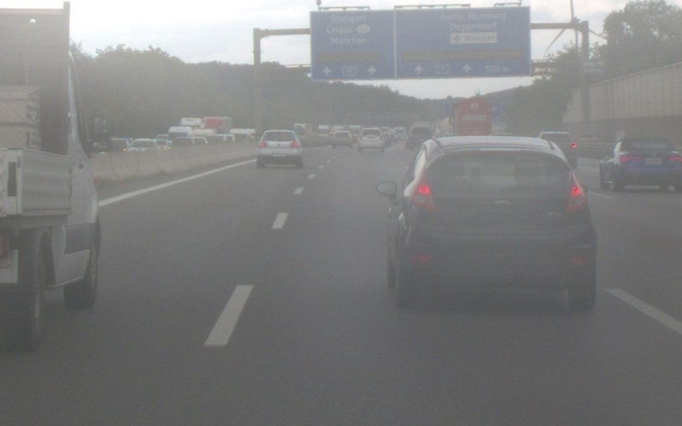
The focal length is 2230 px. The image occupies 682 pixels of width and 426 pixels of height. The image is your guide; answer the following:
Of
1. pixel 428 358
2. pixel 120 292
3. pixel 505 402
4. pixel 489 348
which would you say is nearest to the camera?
pixel 505 402

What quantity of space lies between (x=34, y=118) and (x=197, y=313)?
14.8 ft

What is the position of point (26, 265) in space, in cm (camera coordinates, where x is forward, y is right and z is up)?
(1353, -191, -32)

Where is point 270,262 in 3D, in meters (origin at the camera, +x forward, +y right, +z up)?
(25.30, -0.79, -0.56)

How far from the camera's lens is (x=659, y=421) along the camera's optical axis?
1210cm

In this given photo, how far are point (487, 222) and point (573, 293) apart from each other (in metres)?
0.83

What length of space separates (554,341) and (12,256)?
5.54 meters

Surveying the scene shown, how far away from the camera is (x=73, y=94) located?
16.3 metres

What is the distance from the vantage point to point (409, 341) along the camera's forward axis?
53.4 feet

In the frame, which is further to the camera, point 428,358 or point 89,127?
point 89,127

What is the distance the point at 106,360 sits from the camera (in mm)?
14594

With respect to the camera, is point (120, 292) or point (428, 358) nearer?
point (428, 358)

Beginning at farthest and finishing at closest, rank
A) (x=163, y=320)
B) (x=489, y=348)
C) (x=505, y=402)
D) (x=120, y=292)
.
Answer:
1. (x=120, y=292)
2. (x=163, y=320)
3. (x=489, y=348)
4. (x=505, y=402)

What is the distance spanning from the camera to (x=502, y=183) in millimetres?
16803

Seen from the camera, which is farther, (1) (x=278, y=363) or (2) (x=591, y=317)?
(2) (x=591, y=317)

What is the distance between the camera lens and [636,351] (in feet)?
51.6

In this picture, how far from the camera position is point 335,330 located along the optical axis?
1705 cm

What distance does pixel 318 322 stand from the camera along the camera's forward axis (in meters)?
17.1

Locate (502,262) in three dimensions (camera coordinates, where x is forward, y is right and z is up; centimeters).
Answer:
(1673, 120, -37)

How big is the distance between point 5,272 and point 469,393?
277 centimetres

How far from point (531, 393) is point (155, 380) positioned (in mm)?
2286

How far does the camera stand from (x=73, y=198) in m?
15.6

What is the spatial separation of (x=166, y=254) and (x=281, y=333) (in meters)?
9.88
